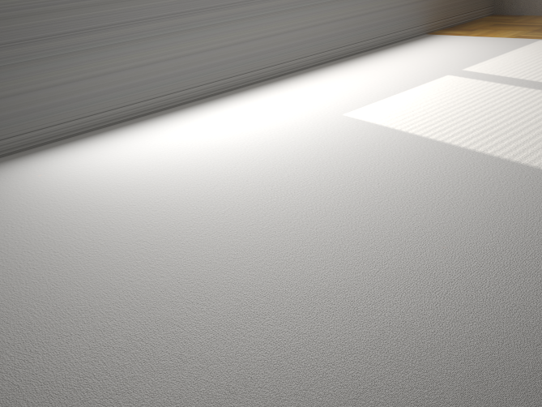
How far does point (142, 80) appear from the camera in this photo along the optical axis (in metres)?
4.35

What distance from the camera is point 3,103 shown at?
3692mm

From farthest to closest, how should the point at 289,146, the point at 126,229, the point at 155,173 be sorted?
1. the point at 289,146
2. the point at 155,173
3. the point at 126,229

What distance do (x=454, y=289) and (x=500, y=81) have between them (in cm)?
287

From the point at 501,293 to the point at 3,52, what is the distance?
9.03 ft

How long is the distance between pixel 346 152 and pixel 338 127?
444 mm

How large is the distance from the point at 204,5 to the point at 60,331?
3.04 meters

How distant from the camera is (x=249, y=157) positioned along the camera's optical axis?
3.48 metres

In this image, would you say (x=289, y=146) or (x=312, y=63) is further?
(x=312, y=63)

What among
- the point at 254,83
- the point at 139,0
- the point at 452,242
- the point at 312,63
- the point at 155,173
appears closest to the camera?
the point at 452,242

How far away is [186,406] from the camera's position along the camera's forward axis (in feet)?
5.63

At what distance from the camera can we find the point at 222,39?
4.78m

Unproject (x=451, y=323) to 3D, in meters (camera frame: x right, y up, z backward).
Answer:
(0.48, -0.32, -2.00)

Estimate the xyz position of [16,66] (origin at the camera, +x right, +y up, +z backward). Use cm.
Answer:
(-136, 73, -370)

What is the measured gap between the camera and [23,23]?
3676 mm

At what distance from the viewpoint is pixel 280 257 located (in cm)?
243

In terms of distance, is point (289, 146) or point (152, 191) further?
point (289, 146)

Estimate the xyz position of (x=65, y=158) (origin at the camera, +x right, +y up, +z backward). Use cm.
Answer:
(-107, 23, -366)

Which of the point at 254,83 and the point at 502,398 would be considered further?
the point at 254,83

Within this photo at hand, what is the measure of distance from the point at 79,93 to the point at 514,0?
522 centimetres

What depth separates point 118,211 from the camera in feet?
9.56

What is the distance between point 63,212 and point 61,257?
0.46m

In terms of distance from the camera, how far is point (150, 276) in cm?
235
